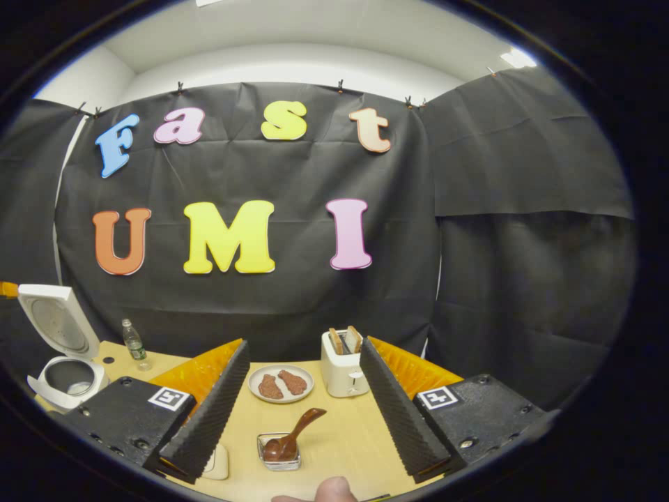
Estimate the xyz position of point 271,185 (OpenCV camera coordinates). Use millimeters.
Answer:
(-247, -301, 844)

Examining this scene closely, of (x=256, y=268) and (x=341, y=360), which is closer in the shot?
(x=341, y=360)

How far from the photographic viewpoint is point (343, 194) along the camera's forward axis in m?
0.92

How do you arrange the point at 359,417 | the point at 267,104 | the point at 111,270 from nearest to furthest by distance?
1. the point at 359,417
2. the point at 111,270
3. the point at 267,104

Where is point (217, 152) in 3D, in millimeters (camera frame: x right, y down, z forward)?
(-479, -484, 768)

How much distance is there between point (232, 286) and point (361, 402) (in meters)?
0.65

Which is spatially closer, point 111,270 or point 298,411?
point 298,411

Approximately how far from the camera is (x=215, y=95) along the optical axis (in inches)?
28.95

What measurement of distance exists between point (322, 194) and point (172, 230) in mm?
635

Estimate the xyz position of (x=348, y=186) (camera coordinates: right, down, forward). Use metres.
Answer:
(0.064, -0.313, 0.928)

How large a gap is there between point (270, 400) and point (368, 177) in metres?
1.01

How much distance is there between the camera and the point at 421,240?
984 millimetres

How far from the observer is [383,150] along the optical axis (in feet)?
3.21

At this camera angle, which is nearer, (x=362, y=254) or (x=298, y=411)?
(x=298, y=411)

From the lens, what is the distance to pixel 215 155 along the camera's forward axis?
0.77m

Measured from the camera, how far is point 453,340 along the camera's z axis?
2.760 feet

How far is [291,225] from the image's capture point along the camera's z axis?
2.807ft

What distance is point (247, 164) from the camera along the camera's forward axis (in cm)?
81.3

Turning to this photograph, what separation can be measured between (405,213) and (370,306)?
0.49 meters

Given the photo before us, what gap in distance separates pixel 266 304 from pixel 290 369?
11.89 inches

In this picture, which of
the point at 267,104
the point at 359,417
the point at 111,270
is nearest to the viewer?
the point at 359,417

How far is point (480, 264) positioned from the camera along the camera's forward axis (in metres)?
0.77

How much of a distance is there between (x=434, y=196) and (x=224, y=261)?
101.3 centimetres
